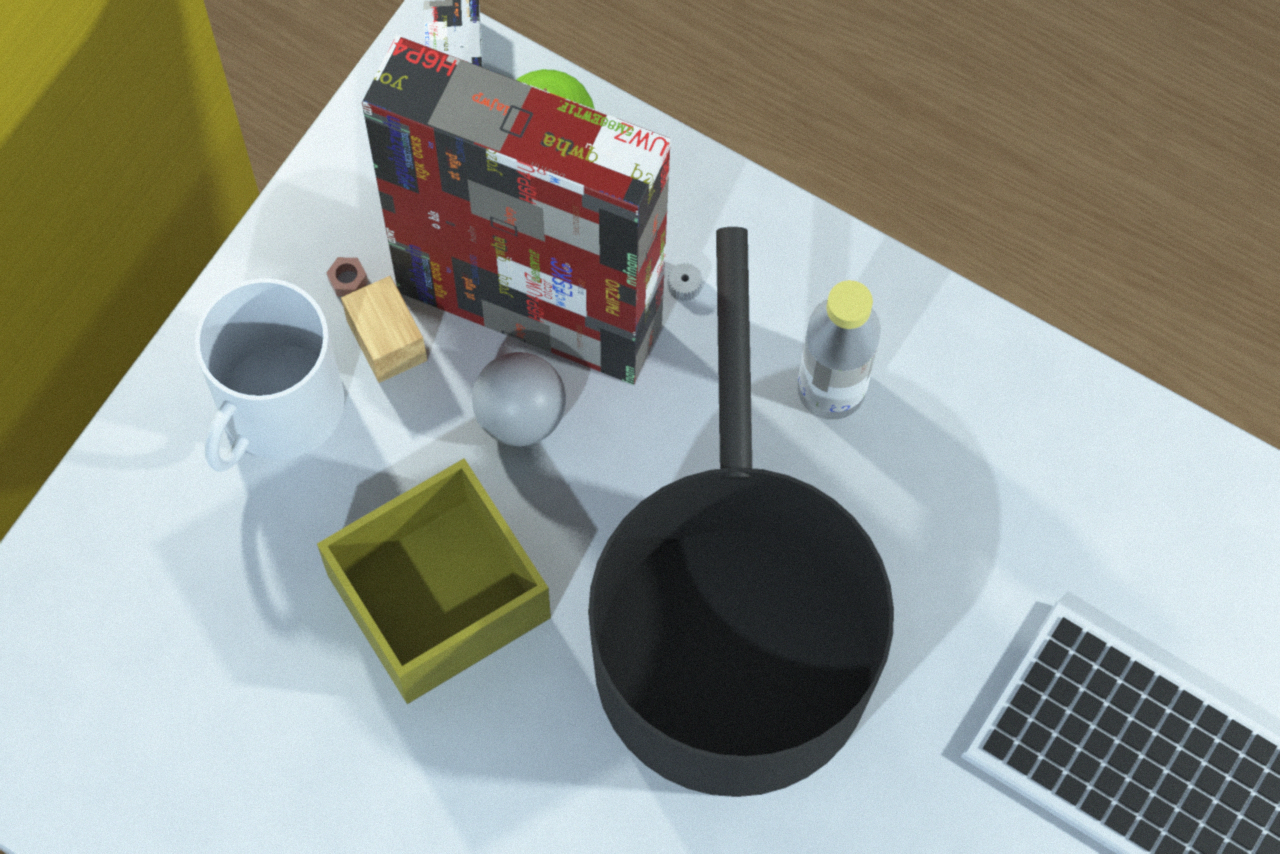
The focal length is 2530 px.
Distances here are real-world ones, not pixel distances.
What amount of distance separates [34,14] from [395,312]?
1.434 ft

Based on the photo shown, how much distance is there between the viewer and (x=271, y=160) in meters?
2.807

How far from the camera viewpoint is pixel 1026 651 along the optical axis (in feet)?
5.737

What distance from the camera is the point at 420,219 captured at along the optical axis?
1.715 m

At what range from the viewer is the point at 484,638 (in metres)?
1.716

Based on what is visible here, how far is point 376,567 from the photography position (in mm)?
1776

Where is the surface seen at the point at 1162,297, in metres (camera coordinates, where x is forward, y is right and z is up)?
(2.758, 0.570, 0.141)

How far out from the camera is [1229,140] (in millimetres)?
2829

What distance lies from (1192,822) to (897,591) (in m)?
0.254

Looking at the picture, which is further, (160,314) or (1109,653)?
(160,314)

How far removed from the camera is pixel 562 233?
64.61 inches

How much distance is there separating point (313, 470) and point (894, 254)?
45.5 centimetres

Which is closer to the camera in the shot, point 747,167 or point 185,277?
point 747,167

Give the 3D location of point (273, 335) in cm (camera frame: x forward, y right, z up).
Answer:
(181.8, -26.3, 6.6)

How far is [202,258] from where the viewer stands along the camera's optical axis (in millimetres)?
2574

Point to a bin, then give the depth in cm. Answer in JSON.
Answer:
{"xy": [436, 580], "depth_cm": 177.3}

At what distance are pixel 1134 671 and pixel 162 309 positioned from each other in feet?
3.898

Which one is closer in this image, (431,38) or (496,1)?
(431,38)

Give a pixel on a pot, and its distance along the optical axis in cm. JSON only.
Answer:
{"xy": [738, 604], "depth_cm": 176.8}
